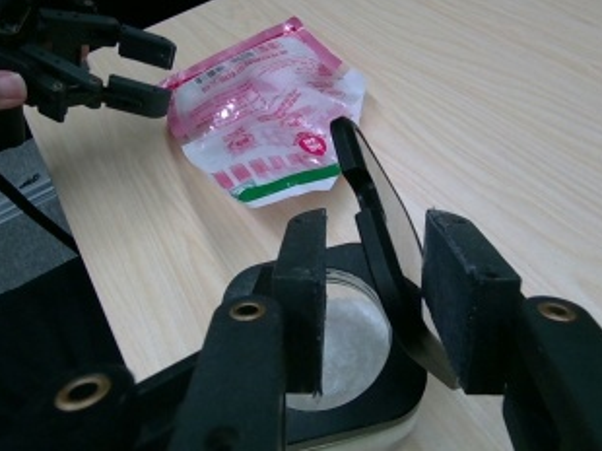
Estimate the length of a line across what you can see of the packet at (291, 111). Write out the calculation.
Actual size ≈ 15.0 cm
Edges: (191, 161), (362, 77)
Size in pixels = √((362 − 191)² + (161 − 77)²) = 191 px
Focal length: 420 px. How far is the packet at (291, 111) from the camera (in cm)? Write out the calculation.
Depth = focal length × actual size ÷ size in pixels = 420 × 15.0 ÷ 191 = 33.0 cm
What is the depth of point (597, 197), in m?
0.28
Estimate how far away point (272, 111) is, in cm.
33.5
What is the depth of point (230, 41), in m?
0.44
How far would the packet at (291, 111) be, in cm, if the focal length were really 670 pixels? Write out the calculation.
Depth = focal length × actual size ÷ size in pixels = 670 × 15.0 ÷ 191 = 52.6 cm
